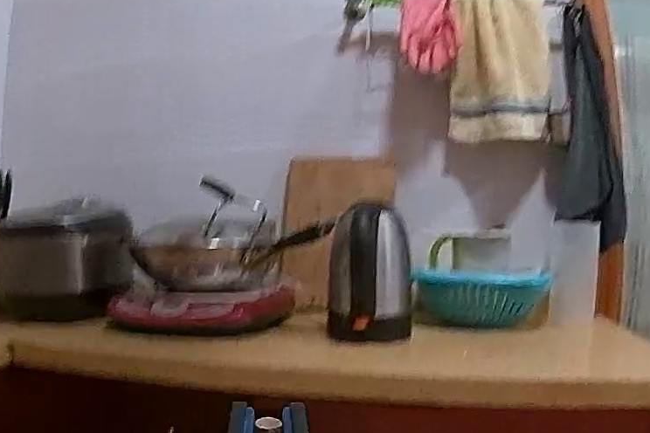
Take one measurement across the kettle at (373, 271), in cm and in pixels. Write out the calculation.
Actual size ≈ 13.7 cm
Edges: (328, 271), (411, 271)
Apparent size = 411 − 328 = 83 px
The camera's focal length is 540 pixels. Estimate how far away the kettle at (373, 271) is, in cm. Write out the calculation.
Distance = focal length × actual size ÷ apparent size = 540 × 13.7 ÷ 83 = 89.1 cm
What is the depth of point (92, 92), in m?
1.423
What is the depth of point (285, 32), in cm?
125.2
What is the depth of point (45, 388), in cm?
87.5
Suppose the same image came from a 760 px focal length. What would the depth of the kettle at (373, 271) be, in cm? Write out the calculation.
Distance = focal length × actual size ÷ apparent size = 760 × 13.7 ÷ 83 = 125.4 cm
